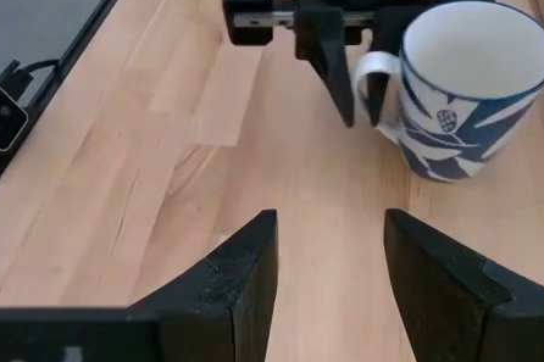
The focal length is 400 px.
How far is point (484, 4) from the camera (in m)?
0.240
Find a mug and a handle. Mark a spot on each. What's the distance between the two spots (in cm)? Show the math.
Mug: pixel (473, 66), depth ≈ 25.3 cm
Handle: pixel (378, 62), depth ≈ 25.0 cm
Offset across the image ≈ 6.2 cm
Depth offset = 25.3 - 25.0 = 0.3 cm
Distance = √(offset across the image² + depth offset²) = √(6.2² + 0.3²) = 6.2 cm
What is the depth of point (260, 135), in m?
0.339
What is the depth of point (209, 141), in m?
0.338
